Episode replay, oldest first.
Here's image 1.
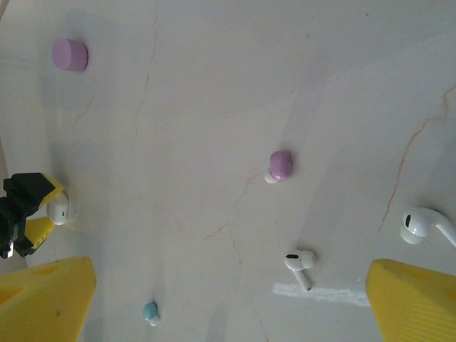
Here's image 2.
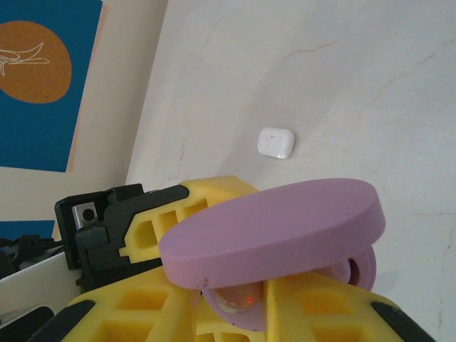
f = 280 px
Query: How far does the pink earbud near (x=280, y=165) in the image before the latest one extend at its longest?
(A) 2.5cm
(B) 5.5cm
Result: A
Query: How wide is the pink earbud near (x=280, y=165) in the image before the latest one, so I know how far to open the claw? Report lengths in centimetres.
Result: 1.6cm
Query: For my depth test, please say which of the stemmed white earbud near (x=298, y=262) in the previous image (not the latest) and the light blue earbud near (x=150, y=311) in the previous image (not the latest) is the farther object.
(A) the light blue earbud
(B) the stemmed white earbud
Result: A
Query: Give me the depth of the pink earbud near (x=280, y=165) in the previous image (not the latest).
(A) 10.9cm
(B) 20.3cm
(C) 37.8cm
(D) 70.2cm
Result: B
